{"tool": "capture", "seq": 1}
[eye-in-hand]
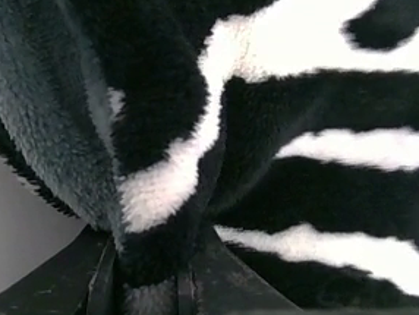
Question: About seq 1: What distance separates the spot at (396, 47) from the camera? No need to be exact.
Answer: 16 cm

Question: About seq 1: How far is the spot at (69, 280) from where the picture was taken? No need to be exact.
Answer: 9 cm

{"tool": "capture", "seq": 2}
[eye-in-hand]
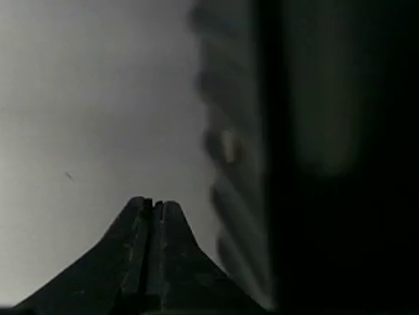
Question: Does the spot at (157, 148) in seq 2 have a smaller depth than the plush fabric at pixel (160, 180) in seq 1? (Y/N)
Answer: N

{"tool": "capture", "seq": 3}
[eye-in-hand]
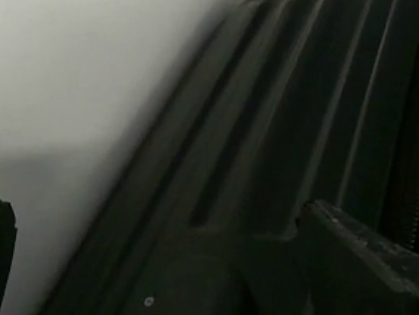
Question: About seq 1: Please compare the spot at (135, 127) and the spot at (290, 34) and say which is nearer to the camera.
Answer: The spot at (135, 127)

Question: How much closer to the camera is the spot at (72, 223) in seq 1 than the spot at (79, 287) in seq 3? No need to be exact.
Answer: 4 cm

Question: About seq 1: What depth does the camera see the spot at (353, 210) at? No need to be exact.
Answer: 16 cm

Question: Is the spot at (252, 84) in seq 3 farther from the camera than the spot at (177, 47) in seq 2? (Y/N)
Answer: Y

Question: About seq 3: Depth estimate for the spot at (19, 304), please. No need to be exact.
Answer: 19 cm

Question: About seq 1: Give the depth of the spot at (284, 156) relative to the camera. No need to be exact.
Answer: 15 cm

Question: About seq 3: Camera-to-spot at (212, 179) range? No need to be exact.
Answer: 20 cm

